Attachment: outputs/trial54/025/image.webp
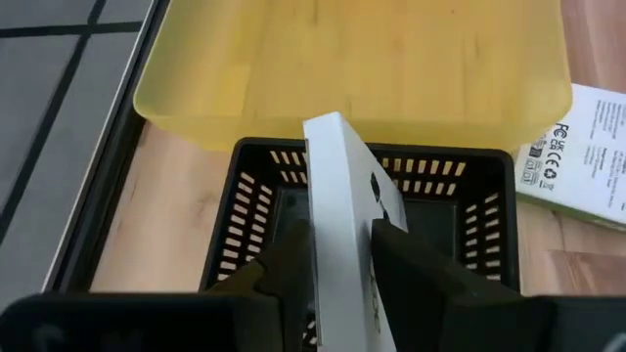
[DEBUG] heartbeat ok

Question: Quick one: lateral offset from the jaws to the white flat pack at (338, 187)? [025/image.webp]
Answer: 3 mm to the left

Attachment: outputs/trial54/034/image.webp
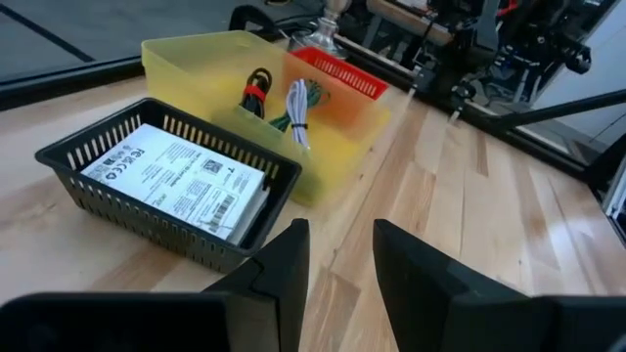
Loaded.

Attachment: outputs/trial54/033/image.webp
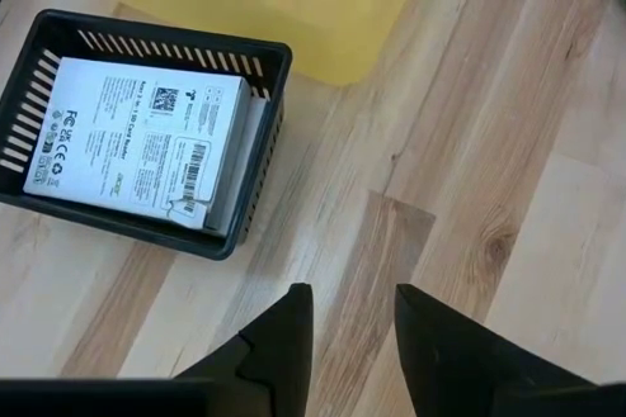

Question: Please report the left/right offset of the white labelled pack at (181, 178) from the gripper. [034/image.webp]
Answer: 114 mm to the left

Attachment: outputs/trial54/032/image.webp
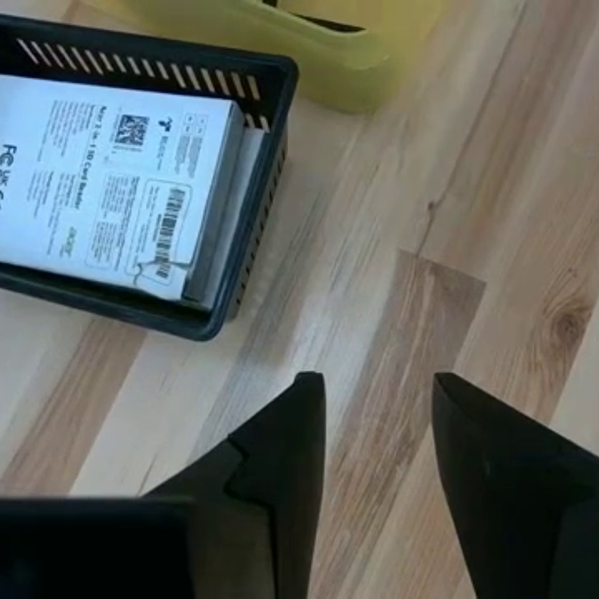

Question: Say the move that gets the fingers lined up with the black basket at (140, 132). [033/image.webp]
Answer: 109 mm to the left and 30 mm up

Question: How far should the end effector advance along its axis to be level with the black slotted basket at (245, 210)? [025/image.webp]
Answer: 89 mm

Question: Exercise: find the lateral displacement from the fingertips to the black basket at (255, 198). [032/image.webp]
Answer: 40 mm to the left

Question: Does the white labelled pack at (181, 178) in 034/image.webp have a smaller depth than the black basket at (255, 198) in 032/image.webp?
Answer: No

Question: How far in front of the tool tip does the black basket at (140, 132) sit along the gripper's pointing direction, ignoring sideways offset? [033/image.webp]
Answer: 133 mm

